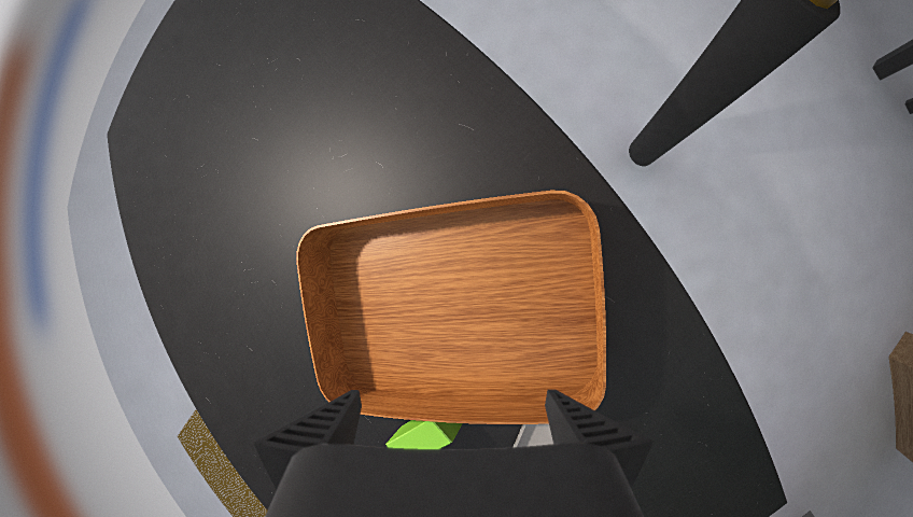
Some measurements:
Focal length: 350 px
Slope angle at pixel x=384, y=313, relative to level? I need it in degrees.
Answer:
0°
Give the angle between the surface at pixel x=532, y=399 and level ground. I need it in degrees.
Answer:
88°
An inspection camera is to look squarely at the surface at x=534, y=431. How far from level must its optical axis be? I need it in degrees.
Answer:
90°
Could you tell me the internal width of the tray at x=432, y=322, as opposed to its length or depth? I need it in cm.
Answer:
14.8 cm
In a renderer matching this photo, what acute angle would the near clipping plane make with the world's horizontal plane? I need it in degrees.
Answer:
17°
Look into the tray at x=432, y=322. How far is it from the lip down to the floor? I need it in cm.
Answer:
4.4 cm
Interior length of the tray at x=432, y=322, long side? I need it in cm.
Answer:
21.8 cm
